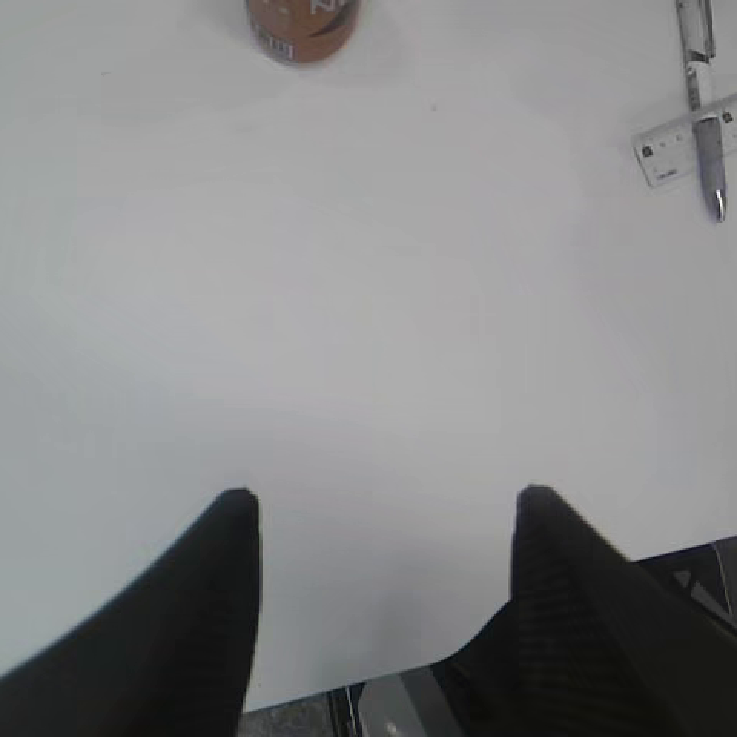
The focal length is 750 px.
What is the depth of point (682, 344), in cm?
40.8
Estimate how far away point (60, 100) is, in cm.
38.2
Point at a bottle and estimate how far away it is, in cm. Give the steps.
Pixel: (301, 31)
Edge pixels: (254, 31), (350, 31)
Apparent size = 350 - 254 = 96 px
True size ≈ 4.8 cm
Distance = focal length · true size / apparent size = 750 · 4.8 / 96 = 37.5 cm
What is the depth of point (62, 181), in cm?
37.9
